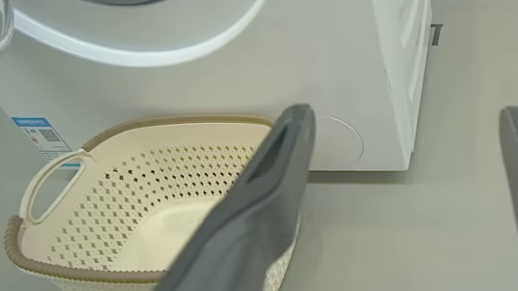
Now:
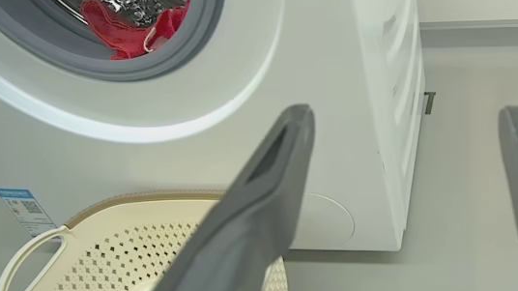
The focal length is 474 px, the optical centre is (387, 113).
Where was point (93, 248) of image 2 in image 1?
[111, 171]
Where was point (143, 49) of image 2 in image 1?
out of view
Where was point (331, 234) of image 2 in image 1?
[342, 155]
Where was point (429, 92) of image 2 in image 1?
[436, 24]
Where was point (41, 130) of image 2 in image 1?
[52, 56]
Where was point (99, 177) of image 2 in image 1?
[111, 103]
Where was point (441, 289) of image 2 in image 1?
[446, 207]
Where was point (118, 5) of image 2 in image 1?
out of view
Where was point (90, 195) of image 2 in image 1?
[104, 122]
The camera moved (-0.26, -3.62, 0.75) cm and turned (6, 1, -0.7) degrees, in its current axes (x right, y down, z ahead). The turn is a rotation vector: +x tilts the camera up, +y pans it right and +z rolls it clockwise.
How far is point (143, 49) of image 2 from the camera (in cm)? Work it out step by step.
Match in image 1: out of view, so can't triangulate
Depth ≈ 56.2 cm
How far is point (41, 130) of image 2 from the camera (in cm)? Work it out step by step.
Match in image 1: (52, 56)
Lens distortion: small
Without the rotation = (52, 56) rotated by (-6, -1, 0.7) degrees = (42, 101)
Shift in y = 101 - 130 = -29 px
Pixels from centre = 101 - 113 = -12 px
Depth = (focal length · move down - pixels from centre · move ahead) / shift = (474 · (-3.62) - (-12) · 0.75) / (-29) = (-1715.88 - (-9)) / (-29) = -1706.88 / (-29) = 58.9 cm
